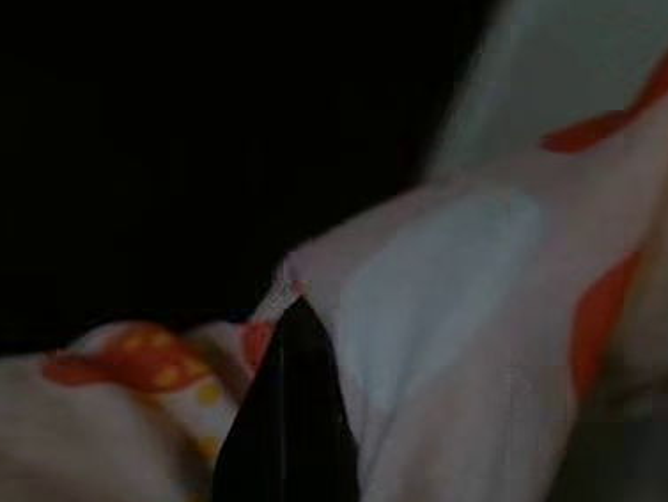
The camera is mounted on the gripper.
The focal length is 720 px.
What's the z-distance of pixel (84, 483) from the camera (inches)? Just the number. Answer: 4
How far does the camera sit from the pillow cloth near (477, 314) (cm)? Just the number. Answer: 7
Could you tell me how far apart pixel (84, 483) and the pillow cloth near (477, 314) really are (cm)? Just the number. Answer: 7
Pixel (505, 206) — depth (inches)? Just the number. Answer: 3
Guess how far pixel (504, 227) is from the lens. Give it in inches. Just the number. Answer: 3
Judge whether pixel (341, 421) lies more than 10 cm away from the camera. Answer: No
